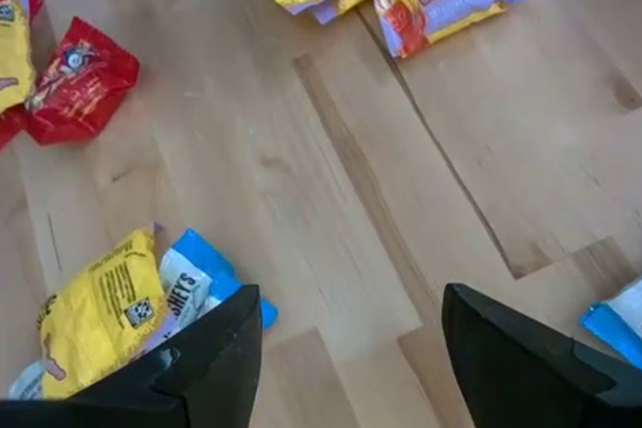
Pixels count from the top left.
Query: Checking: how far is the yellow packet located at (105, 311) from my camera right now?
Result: 0.199 metres
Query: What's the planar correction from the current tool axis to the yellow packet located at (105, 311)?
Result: left by 0.108 metres, down by 0.047 metres
